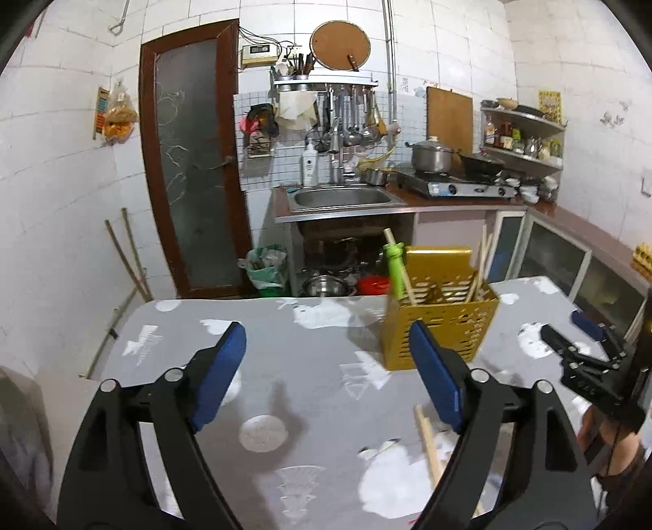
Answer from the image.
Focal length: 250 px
Input: Checking: how far is the loose chopsticks seen at <428, 444> from my camera right now?
Output: ~22.8 centimeters
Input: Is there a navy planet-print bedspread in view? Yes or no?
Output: No
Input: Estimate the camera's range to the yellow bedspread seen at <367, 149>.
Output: No yellow bedspread in view
Input: Estimate depth: the point at <503, 157>.
Output: ~155.9 centimeters
